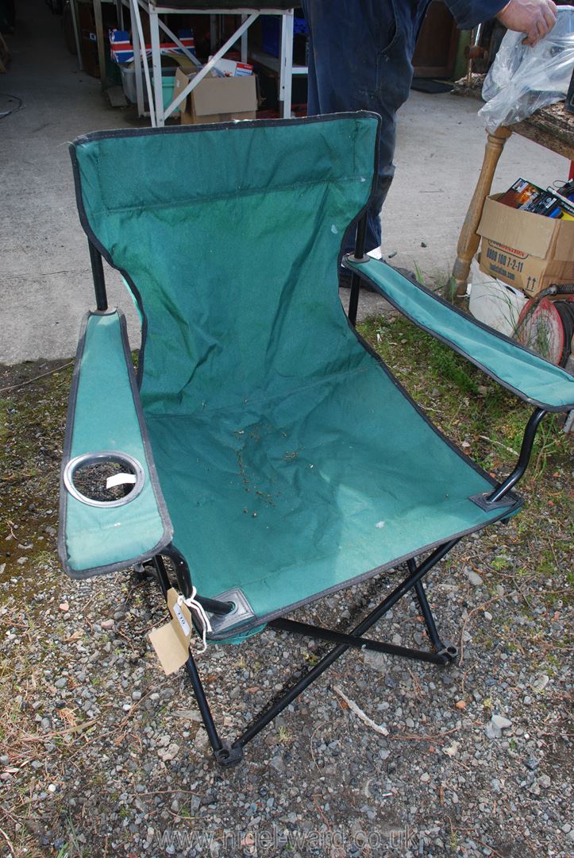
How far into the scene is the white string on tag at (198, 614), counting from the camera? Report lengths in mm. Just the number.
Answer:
1122
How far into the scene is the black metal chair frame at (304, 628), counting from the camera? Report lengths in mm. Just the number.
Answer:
1279
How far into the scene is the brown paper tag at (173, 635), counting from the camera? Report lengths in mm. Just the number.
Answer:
1145
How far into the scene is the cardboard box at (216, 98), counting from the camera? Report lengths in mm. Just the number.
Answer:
3260
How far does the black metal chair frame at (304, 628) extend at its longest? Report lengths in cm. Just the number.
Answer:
82.2
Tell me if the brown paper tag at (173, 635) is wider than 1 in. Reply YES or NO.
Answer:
YES
